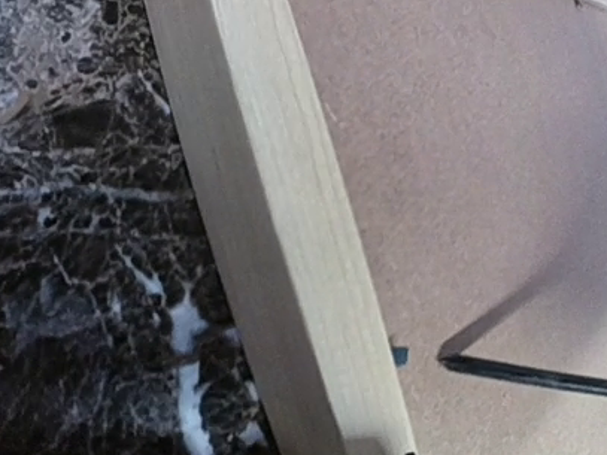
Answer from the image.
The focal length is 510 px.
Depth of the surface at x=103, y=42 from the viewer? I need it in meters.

0.095 meters

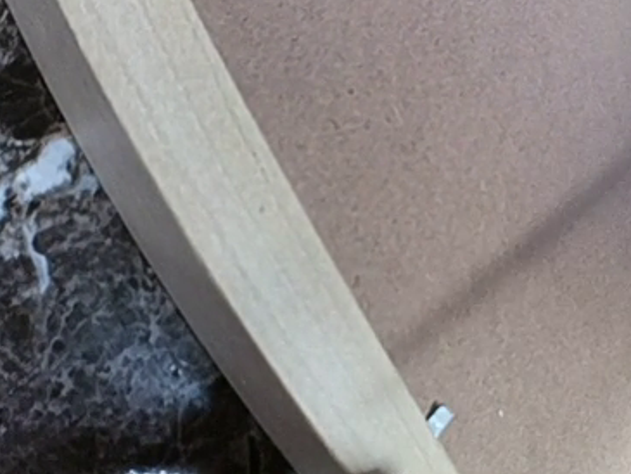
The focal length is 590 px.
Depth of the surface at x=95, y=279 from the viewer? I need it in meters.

0.095 meters

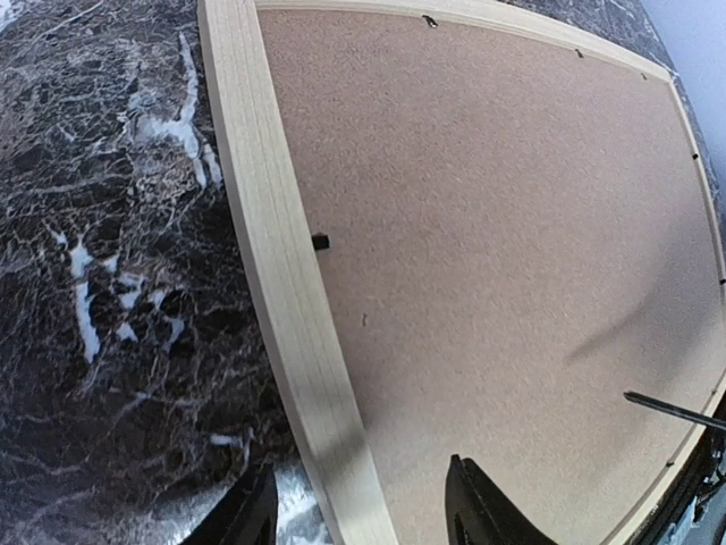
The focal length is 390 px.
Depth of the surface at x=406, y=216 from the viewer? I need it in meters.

0.137 meters

